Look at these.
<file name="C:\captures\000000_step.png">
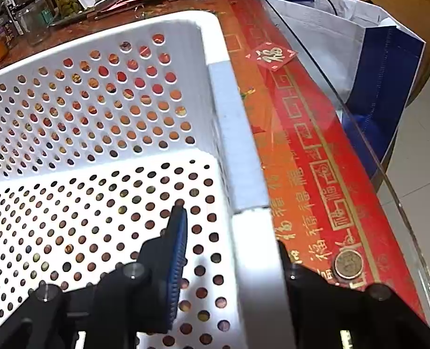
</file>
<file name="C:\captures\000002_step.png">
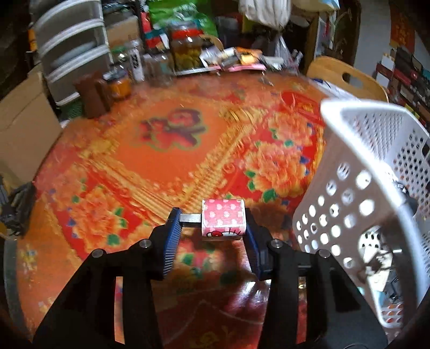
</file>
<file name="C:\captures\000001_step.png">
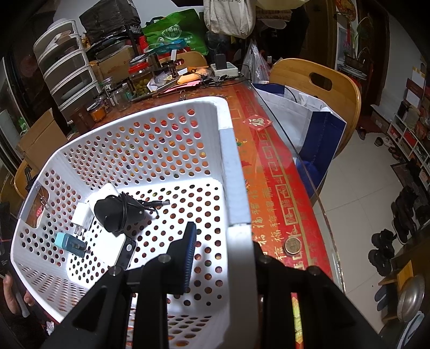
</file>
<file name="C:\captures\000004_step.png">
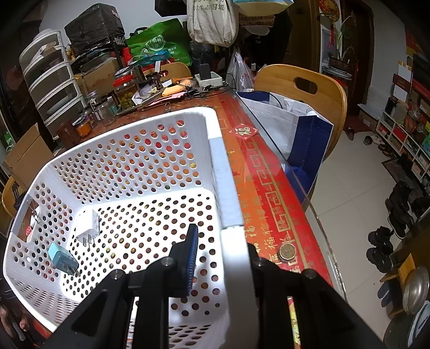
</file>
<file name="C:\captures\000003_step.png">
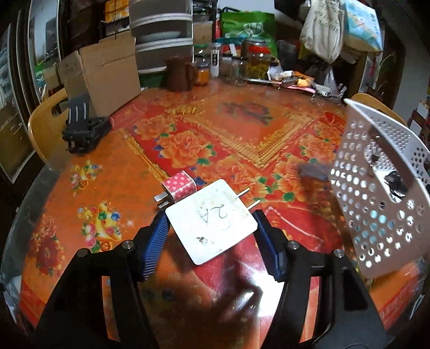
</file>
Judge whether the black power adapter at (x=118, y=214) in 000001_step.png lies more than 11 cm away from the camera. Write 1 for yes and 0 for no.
1
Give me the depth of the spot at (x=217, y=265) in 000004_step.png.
16.4 cm
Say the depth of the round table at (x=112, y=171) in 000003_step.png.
23.1 cm
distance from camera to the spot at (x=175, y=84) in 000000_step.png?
19.4 cm
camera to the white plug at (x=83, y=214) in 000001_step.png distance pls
21.1 cm
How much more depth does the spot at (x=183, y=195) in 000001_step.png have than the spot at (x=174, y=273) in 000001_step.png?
15.1 cm
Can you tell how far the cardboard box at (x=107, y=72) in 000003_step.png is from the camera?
31.0 cm
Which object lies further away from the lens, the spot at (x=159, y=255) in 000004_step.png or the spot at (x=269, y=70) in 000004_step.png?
The spot at (x=269, y=70) in 000004_step.png
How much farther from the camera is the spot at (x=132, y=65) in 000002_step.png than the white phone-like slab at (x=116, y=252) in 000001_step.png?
23.7 cm
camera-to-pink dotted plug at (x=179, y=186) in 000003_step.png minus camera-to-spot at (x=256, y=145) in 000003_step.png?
-10.6 cm
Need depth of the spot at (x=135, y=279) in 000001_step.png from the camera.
7.0 cm
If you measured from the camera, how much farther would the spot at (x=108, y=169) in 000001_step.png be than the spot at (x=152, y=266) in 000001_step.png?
15.3 cm
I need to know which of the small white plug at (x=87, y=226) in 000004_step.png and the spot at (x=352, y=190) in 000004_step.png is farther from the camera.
The spot at (x=352, y=190) in 000004_step.png
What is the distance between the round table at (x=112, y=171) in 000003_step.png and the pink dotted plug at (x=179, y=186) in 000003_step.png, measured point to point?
13.8 cm
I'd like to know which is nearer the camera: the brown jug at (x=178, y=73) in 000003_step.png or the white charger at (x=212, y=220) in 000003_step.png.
The white charger
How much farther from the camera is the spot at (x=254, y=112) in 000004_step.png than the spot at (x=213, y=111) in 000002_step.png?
17.8 cm
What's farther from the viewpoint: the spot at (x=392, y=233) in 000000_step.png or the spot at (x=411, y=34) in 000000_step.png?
The spot at (x=411, y=34) in 000000_step.png
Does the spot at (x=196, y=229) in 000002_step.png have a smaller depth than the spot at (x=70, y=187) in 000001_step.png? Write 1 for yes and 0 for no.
1
